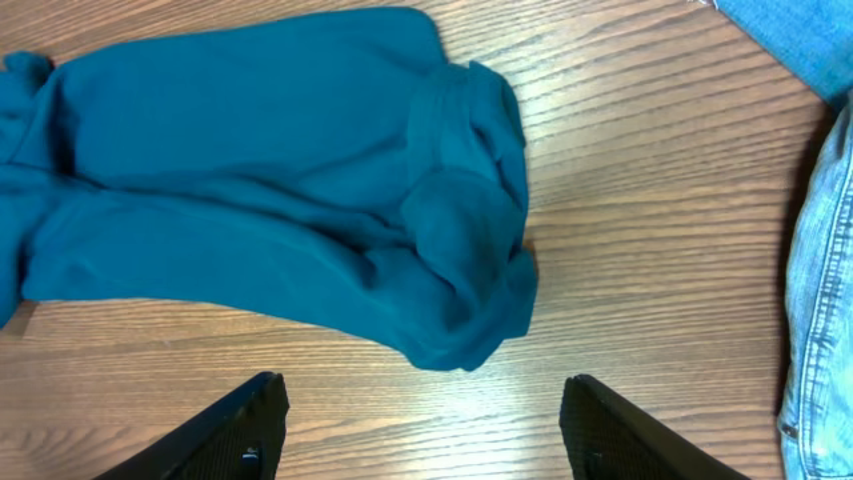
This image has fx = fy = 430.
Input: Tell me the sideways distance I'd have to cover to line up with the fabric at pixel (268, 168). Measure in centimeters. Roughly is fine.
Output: Left 13 cm
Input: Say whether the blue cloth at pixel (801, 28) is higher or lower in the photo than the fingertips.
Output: Higher
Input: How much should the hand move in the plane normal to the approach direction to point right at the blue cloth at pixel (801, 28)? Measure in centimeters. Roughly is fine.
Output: Right 23 cm, then up 8 cm
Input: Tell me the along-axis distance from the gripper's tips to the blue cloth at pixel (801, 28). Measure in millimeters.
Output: Approx. 218 mm
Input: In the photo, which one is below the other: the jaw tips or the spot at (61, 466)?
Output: The spot at (61, 466)
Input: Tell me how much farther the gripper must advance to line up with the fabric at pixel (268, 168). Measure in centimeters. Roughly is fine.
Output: Approx. 27 cm
